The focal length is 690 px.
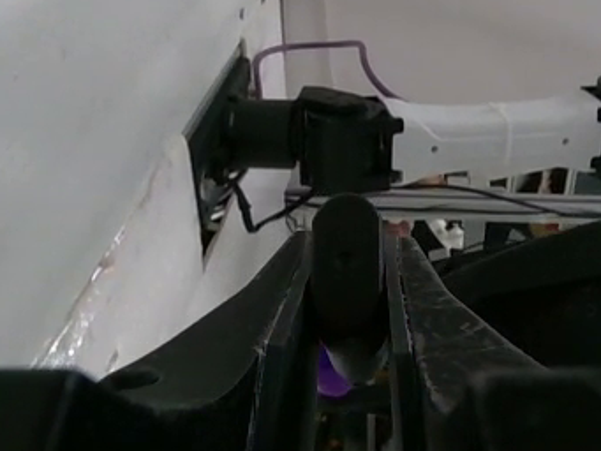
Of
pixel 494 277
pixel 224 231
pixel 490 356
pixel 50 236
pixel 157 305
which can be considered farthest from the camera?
pixel 224 231

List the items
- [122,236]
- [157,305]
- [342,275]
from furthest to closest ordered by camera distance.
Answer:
[157,305] > [122,236] > [342,275]

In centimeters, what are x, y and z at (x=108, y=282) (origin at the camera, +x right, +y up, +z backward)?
(-10.5, -3.1, -39.8)

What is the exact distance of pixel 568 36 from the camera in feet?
3.00

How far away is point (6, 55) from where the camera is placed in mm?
286

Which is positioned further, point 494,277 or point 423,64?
point 423,64

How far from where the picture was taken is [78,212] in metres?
0.36

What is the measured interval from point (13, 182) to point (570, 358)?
0.23 metres

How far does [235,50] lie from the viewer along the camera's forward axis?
66.3cm

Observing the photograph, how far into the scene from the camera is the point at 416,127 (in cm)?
56.0

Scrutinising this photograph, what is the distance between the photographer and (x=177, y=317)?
0.52 meters

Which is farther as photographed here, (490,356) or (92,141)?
(92,141)

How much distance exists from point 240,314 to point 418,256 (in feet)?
0.13

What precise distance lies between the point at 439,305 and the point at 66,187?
28.1 cm

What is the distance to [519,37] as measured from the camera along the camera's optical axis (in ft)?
2.98

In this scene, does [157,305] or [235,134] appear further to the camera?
[235,134]

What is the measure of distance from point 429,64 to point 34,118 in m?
0.69

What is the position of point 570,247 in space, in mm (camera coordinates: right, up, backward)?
(103, -9, -256)

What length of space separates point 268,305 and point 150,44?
372mm

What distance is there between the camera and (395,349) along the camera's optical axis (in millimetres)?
86

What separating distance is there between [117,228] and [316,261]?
0.32 meters

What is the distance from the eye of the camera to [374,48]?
2.950ft

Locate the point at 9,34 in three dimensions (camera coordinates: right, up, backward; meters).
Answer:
(-0.117, 0.077, -0.286)
